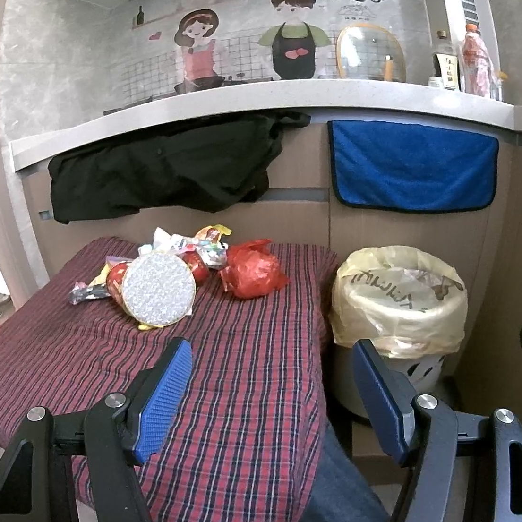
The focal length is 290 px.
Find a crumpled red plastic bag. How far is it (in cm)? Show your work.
Pixel: (252, 268)
Opposite edges: (223, 282), (278, 258)
Size in pixels = sqrt((278 - 223)**2 + (282 - 258)**2) = 60 px
Actual size ~ 9.0 cm
Depth = focal length * actual size / size in pixels = 290 * 9.0 / 60 = 43.5 cm
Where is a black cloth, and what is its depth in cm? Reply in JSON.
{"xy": [166, 168], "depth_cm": 52.6}
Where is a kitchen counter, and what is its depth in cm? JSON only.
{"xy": [269, 97], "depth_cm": 44.6}
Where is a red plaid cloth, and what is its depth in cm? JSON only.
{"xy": [222, 362], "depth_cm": 31.8}
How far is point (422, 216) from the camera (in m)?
0.514
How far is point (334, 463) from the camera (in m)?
0.269
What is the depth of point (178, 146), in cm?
50.8
